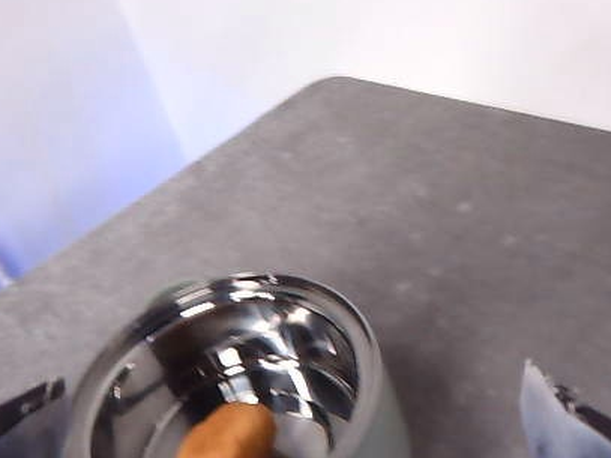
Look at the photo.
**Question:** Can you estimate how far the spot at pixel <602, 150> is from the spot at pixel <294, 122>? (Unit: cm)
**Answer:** Approx. 43.8cm

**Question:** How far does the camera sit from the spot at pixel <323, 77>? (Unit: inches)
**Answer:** Approx. 45.6in

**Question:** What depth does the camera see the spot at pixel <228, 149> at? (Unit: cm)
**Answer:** Approx. 102.1cm

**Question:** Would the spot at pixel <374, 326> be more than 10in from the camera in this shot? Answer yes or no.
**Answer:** Yes

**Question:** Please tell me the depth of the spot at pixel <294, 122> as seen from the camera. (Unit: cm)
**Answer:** Approx. 103.6cm

